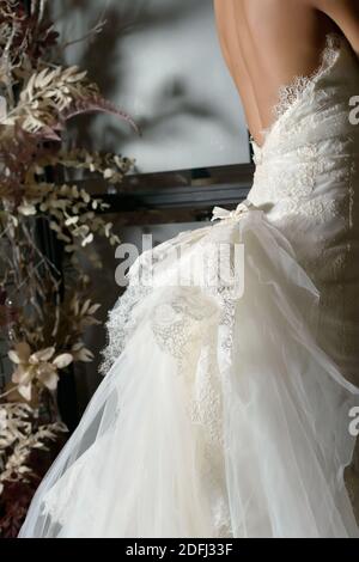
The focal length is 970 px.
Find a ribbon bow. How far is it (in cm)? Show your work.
Position in the image: (231, 213)
Endpoints: (212, 217), (250, 206)
Apparent span = √((250 - 212)² + (217 - 206)²) = 40 px
Actual span ≈ 8.0 cm
Distance = focal length · actual span / apparent span = 970 · 8.0 / 40 = 194.0 cm
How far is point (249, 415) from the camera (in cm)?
174.9
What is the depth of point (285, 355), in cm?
178.8
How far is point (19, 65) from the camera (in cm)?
256.8
